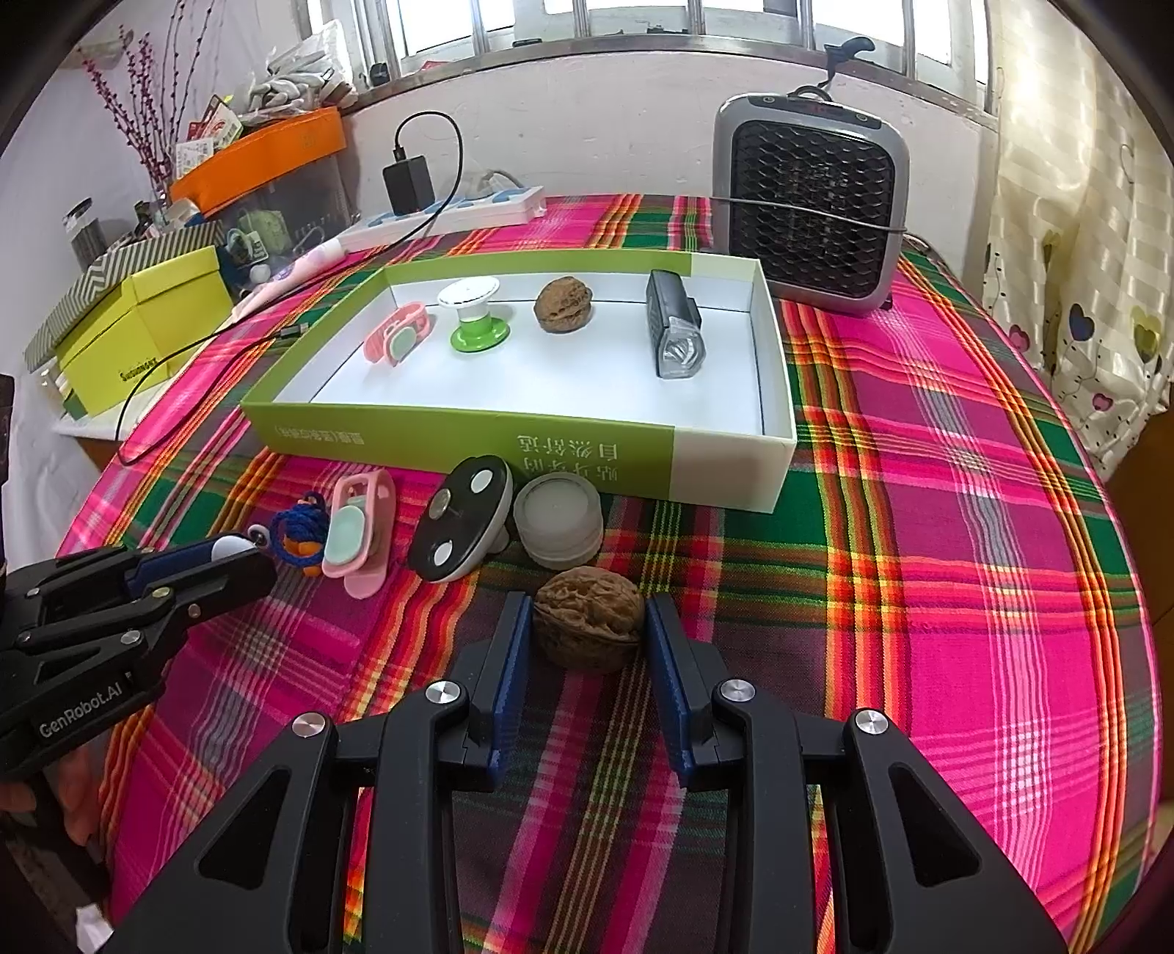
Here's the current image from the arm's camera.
[request] How do the walnut at column 588, row 614 and the pink clip at column 409, row 323 compare, which is closer to the camera?
[reply] the walnut
[request] How do the grey heater and the pink-and-green plaid cloth compare, which is closer to the camera?
[reply] the pink-and-green plaid cloth
[request] How wide should I open the fingers to get around the walnut at column 588, row 614? Use centimetres.
[reply] ~3 cm
